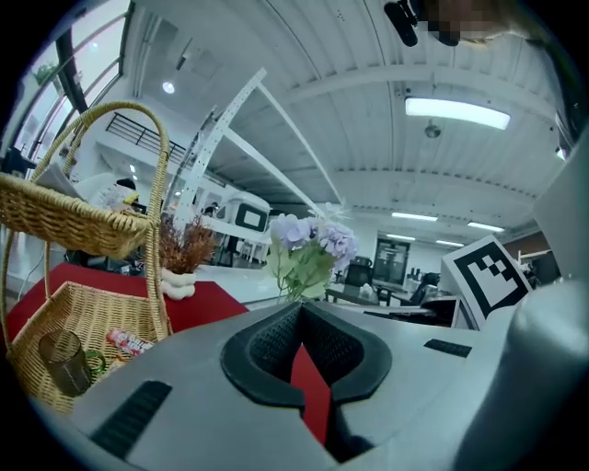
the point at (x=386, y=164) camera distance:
218.0 centimetres.
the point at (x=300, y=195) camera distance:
110.8 centimetres.
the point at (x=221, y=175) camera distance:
104.2 centimetres.
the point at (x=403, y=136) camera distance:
147.9 centimetres.
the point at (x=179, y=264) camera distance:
30.1 centimetres.
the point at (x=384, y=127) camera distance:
147.6 centimetres.
